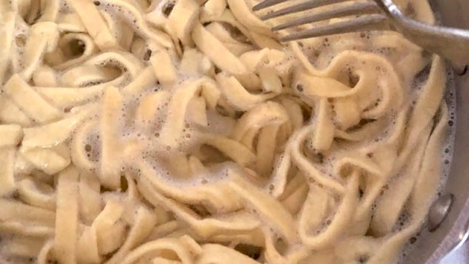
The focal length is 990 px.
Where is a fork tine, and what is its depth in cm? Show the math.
Location: (331, 15)
Opposite edges: (272, 27), (376, 6)
Span in the image = √((376 - 272)² + (27 - 6)²) = 106 px
Real span ≈ 5.1 cm
Depth = focal length × real span / span in the image = 990 × 5.1 / 106 = 47.6 cm
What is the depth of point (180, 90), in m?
0.51
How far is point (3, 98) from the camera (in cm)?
51.1
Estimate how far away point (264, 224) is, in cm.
47.7
